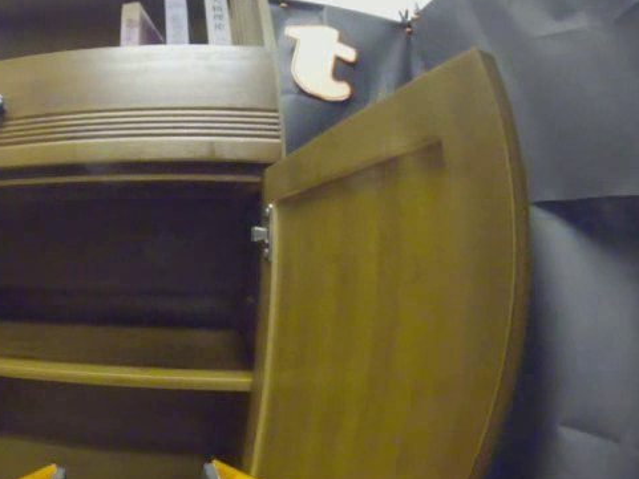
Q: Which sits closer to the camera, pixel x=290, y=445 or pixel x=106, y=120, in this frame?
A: pixel x=290, y=445
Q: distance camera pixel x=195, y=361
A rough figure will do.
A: 0.42 metres
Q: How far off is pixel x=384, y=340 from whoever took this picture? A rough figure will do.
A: 0.20 metres
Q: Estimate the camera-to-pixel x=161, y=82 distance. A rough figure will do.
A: 0.36 metres
